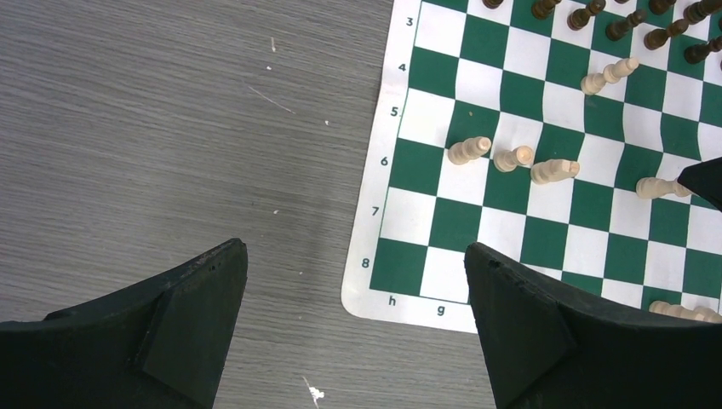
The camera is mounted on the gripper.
Operator: How far forward of the tool tip is the small cream pawn at 467,151, along the tool axis?
Robot: 0.107 m.
Operator: In this picture, the small cream pawn at 467,151 is left of the gripper or right?
Robot: Right.
Operator: The green-and-white chequered board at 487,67, left of the hand or right of it?
Robot: Right.
